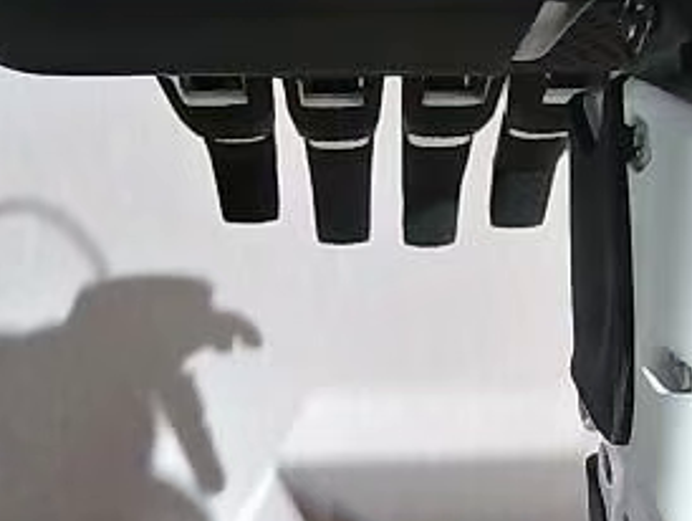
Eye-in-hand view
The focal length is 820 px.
Let me know the depth of the spot at pixel (544, 395). (in centimeters)
Answer:
68.6 centimeters
Let me know the depth of the spot at pixel (561, 494). (in centimeters)
Answer:
66.7 centimeters
Let me know the depth of the spot at pixel (200, 254). (in centimeters)
Answer:
62.6 centimeters
Let me know the depth of the spot at pixel (119, 327). (in centimeters)
Answer:
59.5 centimeters
Let me know the depth of the spot at pixel (513, 367). (in centimeters)
Answer:
68.4 centimeters
Let me know the depth of the spot at pixel (36, 175). (in centimeters)
Answer:
60.1 centimeters
Depth reading at the spot at pixel (231, 517) in centimeters?
Answer:
58.8 centimeters
